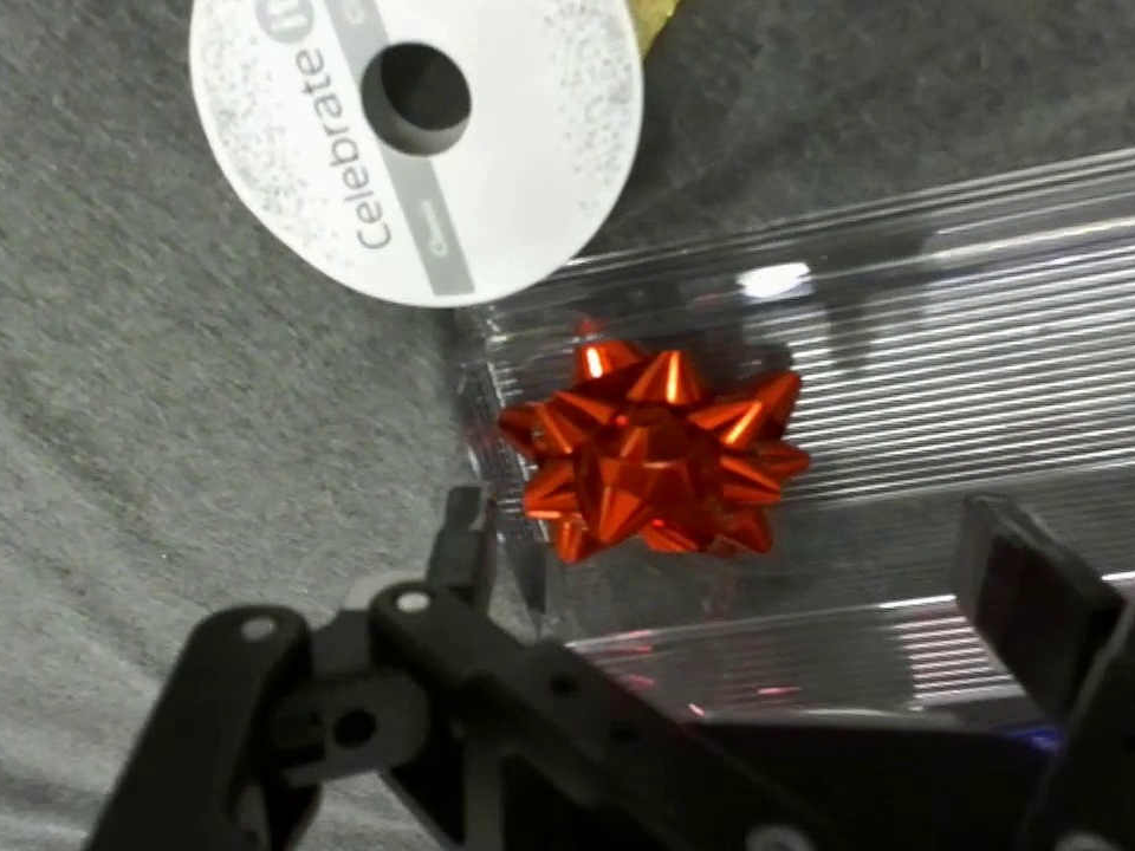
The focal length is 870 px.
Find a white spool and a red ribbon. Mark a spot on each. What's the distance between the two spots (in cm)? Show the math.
White spool: at (526, 212), depth ≈ 16.9 cm
Red ribbon: at (655, 466), depth ≈ 18.8 cm
Difference across the image ≈ 5.7 cm
Depth difference = 18.8 − 16.9 = 1.9 cm
Total distance = √(difference across the image² + depth difference²) = √(5.7² + 1.9²) = 6.0 cm
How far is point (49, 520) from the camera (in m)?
0.249
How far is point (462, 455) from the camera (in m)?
0.228
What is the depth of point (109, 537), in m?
0.250
